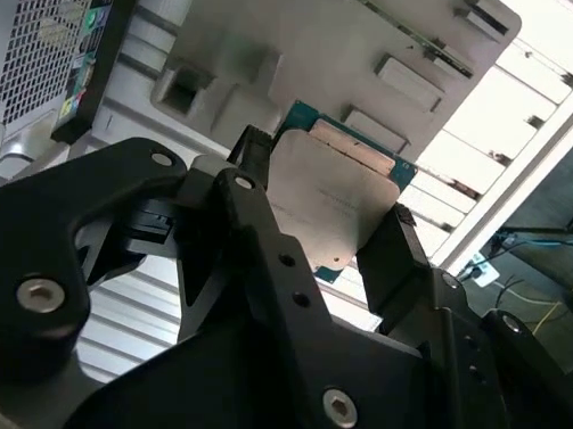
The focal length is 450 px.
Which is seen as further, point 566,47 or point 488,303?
point 488,303

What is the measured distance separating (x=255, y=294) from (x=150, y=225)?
3.6 centimetres

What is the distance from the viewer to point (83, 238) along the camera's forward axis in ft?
0.28

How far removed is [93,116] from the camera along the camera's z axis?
0.36 meters

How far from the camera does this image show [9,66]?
0.733 feet

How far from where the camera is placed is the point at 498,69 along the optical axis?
13.85 inches

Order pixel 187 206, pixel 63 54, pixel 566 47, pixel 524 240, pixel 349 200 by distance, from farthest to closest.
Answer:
pixel 524 240 → pixel 566 47 → pixel 63 54 → pixel 349 200 → pixel 187 206

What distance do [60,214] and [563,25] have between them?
38.5 centimetres

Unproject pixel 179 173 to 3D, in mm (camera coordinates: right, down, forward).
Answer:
(-25, -10, 107)

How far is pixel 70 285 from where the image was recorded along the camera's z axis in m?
0.07

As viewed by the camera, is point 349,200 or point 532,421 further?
point 349,200

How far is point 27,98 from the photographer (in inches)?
10.49

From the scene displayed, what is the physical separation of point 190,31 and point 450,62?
0.19m

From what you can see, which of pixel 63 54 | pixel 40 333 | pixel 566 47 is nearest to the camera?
pixel 40 333

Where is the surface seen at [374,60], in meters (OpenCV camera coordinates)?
(0.068, -0.118, 0.345)

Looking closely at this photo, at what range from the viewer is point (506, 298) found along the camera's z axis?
1.49 metres

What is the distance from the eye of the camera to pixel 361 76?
0.35 meters

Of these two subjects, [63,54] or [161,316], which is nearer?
[63,54]

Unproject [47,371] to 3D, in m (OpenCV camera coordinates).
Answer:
(-0.032, 0.021, 0.061)

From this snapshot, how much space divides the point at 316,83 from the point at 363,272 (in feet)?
0.78

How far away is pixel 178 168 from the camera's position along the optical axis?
108 millimetres

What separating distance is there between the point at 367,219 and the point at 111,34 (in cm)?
27.2

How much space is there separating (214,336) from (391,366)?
3.5 cm
